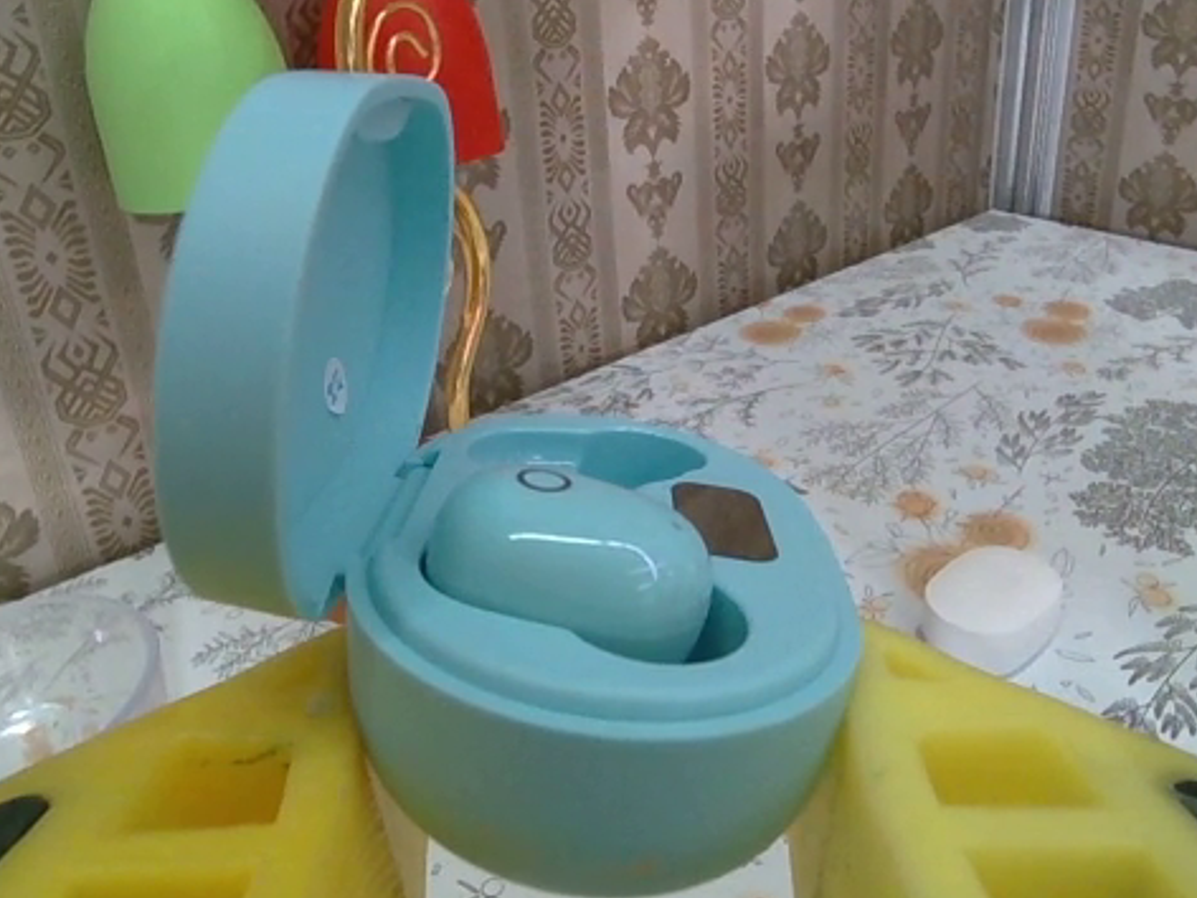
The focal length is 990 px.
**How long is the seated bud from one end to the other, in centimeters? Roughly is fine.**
~2cm

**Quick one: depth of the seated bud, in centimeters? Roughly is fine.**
~7cm

